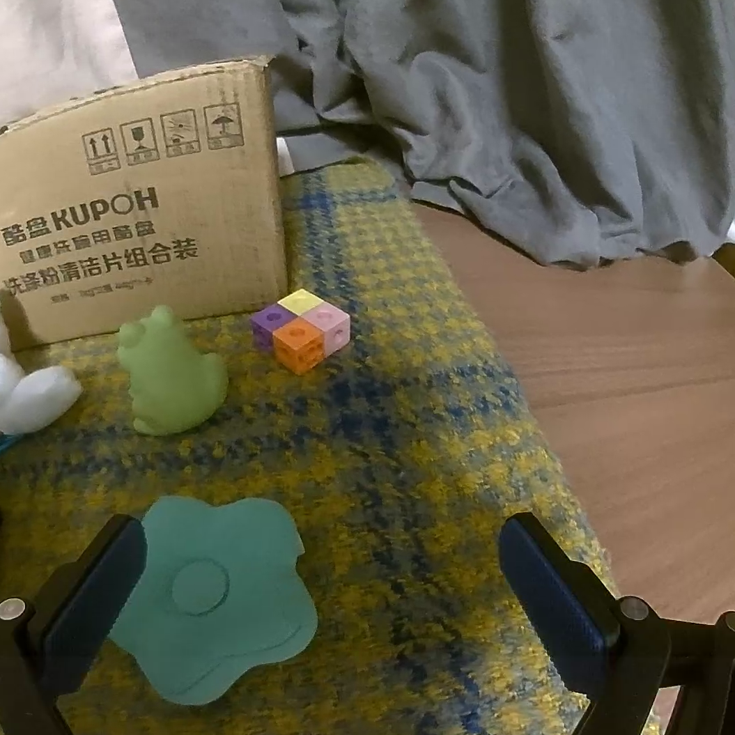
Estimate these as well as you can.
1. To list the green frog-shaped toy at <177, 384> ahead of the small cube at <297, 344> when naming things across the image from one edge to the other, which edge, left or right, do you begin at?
left
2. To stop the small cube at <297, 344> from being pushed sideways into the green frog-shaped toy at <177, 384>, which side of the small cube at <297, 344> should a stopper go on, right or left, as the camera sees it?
left
